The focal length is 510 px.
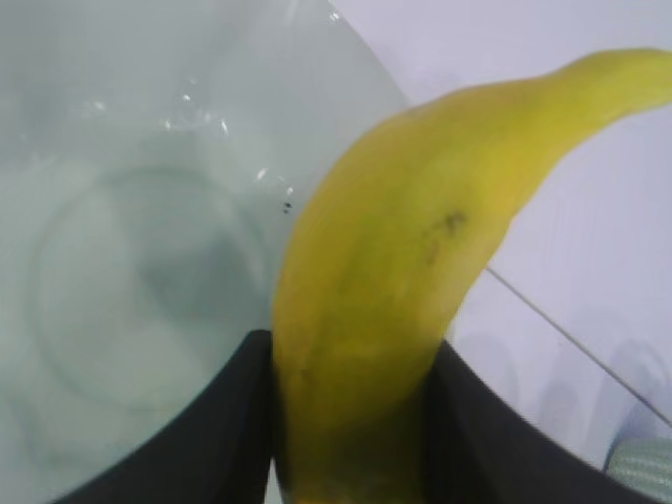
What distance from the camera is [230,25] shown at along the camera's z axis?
203 millimetres

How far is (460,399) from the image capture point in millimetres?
88

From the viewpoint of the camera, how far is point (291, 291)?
3.68 inches

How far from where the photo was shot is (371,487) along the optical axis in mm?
94

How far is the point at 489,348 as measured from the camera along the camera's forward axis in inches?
12.77

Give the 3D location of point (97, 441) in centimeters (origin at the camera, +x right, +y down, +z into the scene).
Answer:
(-8.4, 7.3, 18.4)

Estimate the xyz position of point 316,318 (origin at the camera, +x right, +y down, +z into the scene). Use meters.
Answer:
(-0.003, 0.014, 0.087)

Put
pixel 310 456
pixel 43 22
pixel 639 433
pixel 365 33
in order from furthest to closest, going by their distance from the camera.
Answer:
pixel 639 433, pixel 365 33, pixel 43 22, pixel 310 456

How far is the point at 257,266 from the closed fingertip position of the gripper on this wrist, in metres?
0.102

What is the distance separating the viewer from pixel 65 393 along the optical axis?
0.177 metres

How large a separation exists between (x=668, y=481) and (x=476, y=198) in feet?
1.339

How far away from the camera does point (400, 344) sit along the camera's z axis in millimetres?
88

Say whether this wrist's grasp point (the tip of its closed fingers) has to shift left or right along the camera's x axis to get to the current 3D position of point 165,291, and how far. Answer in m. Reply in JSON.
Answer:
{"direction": "left", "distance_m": 0.067}

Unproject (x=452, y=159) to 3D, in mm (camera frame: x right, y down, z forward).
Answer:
(19, -13, 87)

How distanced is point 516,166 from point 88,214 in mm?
145

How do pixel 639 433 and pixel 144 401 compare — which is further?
pixel 639 433

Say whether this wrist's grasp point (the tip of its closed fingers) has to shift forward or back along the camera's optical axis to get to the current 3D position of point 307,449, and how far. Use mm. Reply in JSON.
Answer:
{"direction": "back", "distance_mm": 29}

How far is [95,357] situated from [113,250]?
38 mm

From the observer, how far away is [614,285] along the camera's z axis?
42.2cm

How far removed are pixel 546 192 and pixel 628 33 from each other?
0.562 feet

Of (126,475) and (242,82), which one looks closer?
(126,475)

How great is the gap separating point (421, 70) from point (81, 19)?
0.170 m

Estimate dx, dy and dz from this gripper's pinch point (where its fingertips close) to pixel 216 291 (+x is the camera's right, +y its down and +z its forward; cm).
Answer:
(-5.0, -0.9, 8.7)

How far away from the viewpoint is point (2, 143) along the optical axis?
16.0cm

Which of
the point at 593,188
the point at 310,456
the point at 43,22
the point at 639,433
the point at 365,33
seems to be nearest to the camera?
the point at 310,456

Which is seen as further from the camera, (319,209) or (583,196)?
(583,196)

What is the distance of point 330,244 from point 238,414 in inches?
1.24
